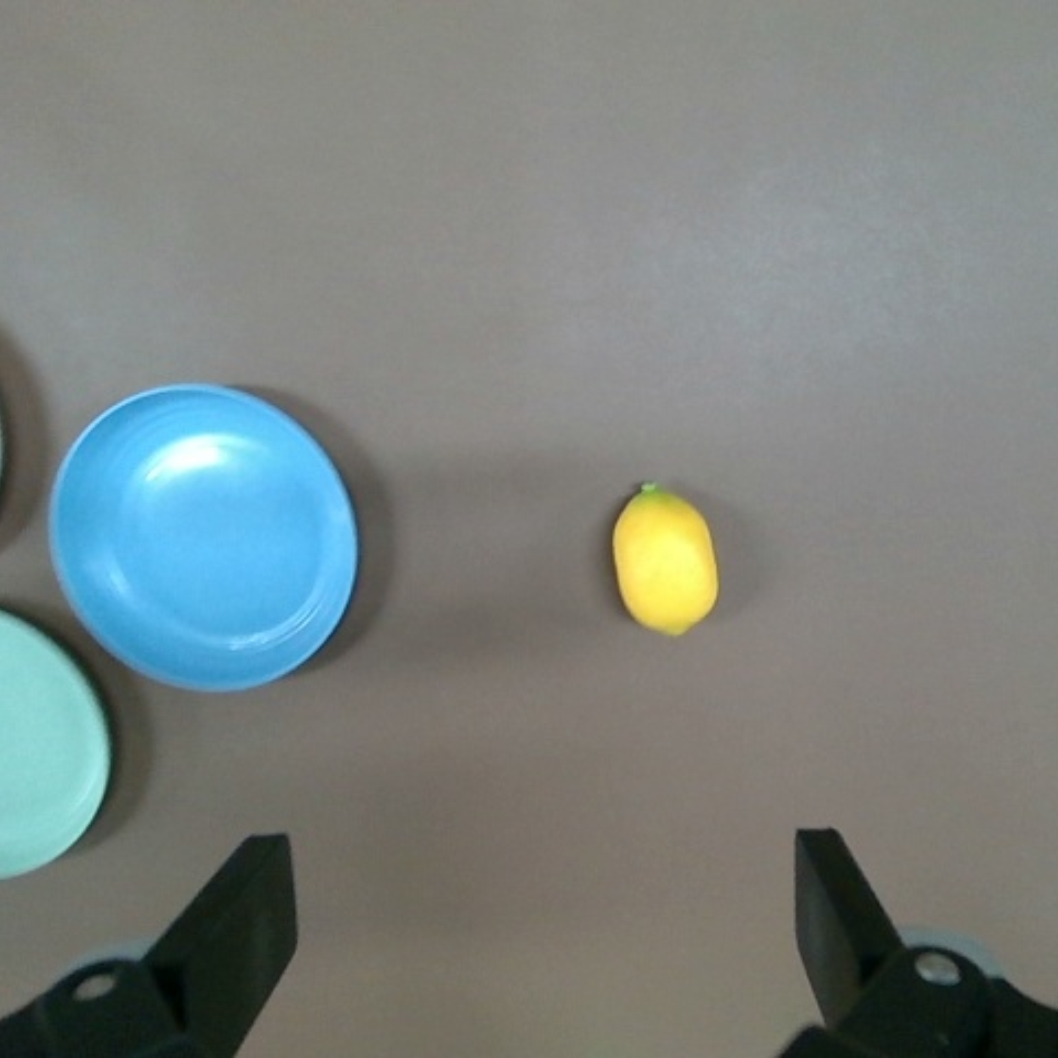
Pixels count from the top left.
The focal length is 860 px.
If a short strip of tape had to go all the way around its width, which is it more likely to reach around, the lemon or the blue plate at pixel (203, 527)?
Answer: the lemon
On a crowded shelf, which would be easier to squeeze into a gap, the blue plate at pixel (203, 527) or the lemon?
Answer: the lemon
